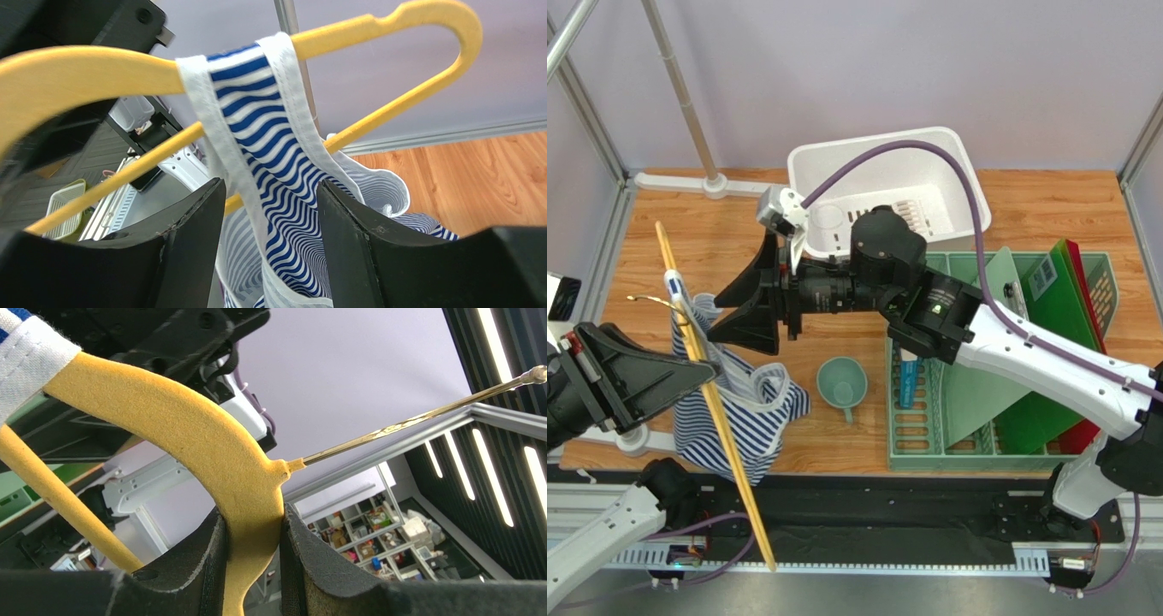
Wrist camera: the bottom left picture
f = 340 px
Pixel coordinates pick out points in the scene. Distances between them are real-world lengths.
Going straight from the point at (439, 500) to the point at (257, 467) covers 5.6m.
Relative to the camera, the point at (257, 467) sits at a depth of 0.1m.
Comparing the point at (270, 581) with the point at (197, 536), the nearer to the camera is the point at (197, 536).
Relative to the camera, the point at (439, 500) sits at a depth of 5.1m.
